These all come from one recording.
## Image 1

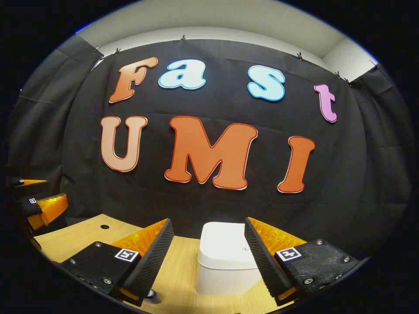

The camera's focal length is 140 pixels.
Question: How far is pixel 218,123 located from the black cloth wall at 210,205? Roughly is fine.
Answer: ~40 centimeters

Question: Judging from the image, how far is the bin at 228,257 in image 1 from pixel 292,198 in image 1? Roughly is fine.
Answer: ~53 centimeters

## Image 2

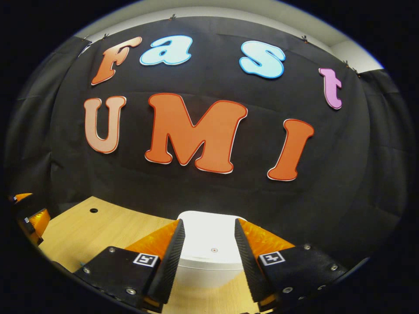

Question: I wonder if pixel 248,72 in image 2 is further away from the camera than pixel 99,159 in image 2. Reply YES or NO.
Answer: NO

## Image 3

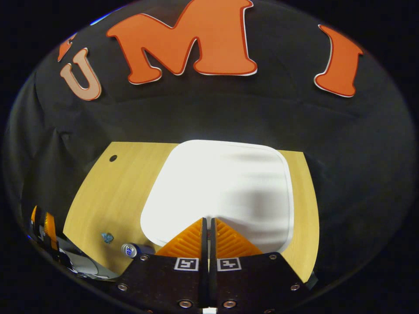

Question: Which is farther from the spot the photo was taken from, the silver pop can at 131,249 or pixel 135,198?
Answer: pixel 135,198

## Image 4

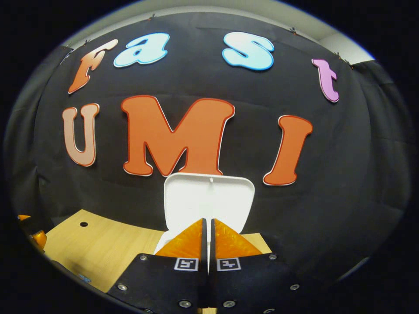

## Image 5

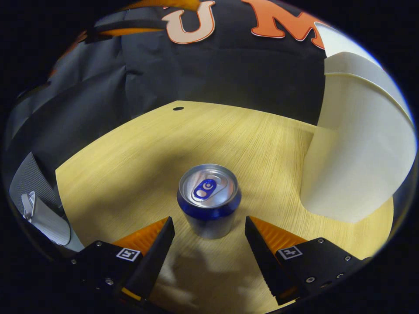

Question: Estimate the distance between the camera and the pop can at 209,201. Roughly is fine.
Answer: ~10 centimeters

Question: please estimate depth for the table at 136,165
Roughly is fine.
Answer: ~29 centimeters

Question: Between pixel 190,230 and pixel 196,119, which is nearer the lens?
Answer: pixel 190,230

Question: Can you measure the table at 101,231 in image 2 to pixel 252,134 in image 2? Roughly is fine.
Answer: ~80 centimeters

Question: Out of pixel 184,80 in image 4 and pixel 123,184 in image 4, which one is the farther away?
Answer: pixel 123,184 in image 4

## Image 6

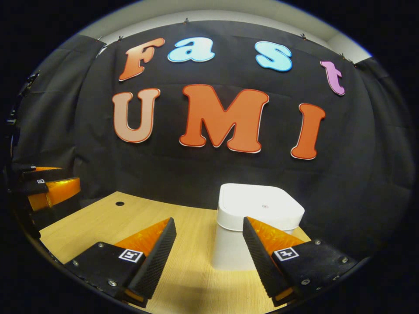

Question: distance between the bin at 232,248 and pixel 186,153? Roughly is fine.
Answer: ~44 centimeters

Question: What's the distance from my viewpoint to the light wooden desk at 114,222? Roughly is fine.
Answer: ~37 centimeters

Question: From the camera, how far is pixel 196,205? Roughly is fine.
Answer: ~65 centimeters

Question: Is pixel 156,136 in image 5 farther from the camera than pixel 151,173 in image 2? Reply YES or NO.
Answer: NO

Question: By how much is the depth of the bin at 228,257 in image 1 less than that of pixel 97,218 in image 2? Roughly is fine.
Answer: 25 centimeters

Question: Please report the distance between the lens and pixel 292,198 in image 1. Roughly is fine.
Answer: ~58 centimeters

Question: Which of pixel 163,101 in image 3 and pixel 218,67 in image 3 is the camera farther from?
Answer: pixel 163,101 in image 3

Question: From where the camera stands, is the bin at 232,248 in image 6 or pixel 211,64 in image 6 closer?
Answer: the bin at 232,248 in image 6

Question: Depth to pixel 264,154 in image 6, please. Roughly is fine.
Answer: ~55 centimeters

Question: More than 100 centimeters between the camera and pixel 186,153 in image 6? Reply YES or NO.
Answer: NO

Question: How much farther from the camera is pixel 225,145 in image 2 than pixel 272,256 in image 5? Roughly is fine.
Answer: 45 centimeters

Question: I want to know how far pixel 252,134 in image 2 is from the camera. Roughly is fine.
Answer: ~50 centimeters

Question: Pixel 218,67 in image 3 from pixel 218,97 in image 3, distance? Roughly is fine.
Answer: ~10 centimeters

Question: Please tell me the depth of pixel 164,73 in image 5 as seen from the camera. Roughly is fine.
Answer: ~56 centimeters

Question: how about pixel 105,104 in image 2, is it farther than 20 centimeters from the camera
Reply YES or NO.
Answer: YES

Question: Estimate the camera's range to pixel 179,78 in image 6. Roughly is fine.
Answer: ~49 centimeters

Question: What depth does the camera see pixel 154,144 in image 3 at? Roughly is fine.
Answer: ~65 centimeters

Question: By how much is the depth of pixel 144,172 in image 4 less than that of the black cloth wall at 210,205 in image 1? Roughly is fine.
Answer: 14 centimeters

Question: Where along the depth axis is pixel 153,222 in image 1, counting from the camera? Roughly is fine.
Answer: ~59 centimeters

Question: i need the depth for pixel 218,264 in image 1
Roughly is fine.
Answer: ~20 centimeters

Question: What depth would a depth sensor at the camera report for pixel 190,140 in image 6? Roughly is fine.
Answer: ~56 centimeters

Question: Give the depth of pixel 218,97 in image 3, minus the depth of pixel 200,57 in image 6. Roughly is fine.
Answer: -9 centimeters

